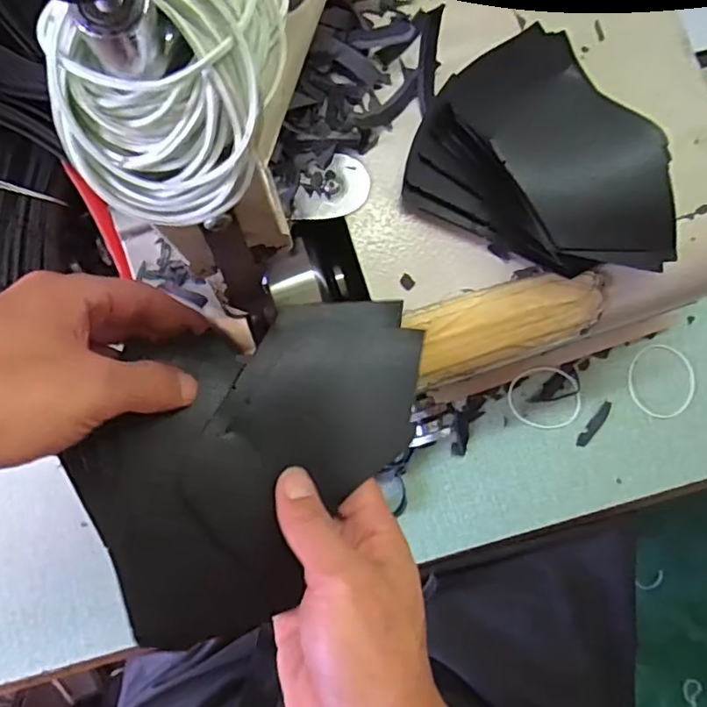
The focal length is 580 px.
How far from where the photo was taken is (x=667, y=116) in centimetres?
33.0

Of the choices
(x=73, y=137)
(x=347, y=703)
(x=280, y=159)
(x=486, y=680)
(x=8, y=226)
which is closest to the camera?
(x=73, y=137)

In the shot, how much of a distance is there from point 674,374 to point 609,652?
22.2cm

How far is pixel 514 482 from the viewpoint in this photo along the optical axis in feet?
1.490

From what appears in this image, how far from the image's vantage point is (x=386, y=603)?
23.4 centimetres

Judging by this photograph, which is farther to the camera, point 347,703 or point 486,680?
point 486,680

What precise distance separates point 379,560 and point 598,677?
11.08 inches

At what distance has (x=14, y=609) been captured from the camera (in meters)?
0.432

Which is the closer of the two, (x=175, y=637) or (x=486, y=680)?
(x=175, y=637)

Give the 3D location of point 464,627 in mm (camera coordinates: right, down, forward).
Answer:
(83, 206, 437)

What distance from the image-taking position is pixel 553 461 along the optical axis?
45.7cm

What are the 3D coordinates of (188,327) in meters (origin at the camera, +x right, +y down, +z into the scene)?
(-0.083, -0.013, 0.292)

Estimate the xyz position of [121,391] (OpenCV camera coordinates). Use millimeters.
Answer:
(-91, 15, 228)

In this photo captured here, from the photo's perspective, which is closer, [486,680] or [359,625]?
[359,625]

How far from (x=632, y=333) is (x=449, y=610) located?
10.28 inches

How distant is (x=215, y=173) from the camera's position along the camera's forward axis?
0.152 metres

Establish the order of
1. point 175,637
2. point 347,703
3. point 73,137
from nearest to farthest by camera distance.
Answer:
point 73,137 → point 347,703 → point 175,637

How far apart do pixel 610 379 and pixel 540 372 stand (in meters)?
0.060

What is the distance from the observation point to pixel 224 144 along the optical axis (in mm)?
147

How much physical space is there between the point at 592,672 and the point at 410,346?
0.301m

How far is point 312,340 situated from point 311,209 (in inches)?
2.98

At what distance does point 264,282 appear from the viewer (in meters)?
0.316

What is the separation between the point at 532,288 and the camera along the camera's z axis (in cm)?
31.8
